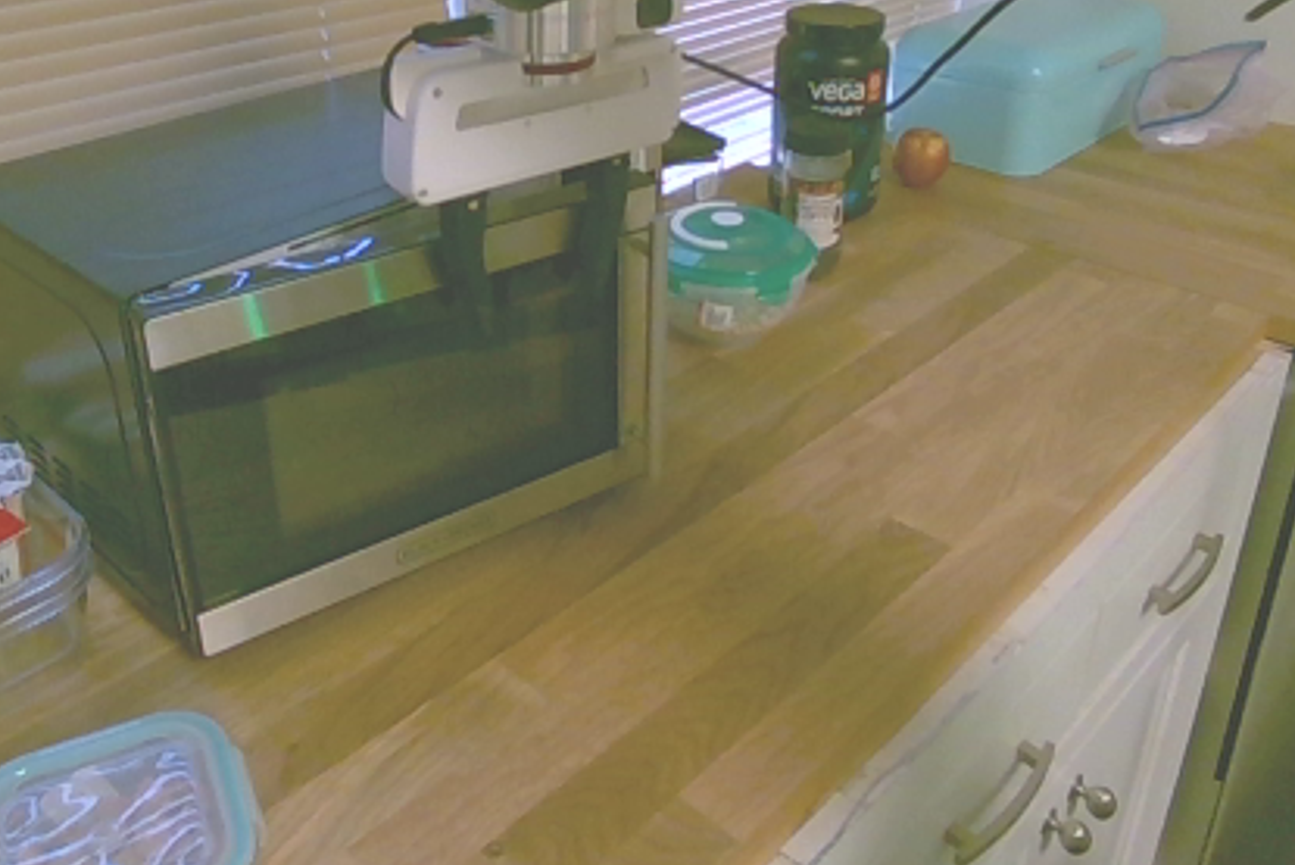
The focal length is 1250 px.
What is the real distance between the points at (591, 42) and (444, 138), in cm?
9.6
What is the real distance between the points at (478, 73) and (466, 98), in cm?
1.5
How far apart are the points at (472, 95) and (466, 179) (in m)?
0.05
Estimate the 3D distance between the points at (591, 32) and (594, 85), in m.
0.06
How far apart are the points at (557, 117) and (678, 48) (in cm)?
9.1
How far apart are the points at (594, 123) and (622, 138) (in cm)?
2.6
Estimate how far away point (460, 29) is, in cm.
67.3
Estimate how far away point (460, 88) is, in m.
0.67
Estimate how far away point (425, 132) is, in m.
0.67
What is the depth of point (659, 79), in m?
0.76
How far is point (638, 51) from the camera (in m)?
0.73
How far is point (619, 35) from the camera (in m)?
0.70
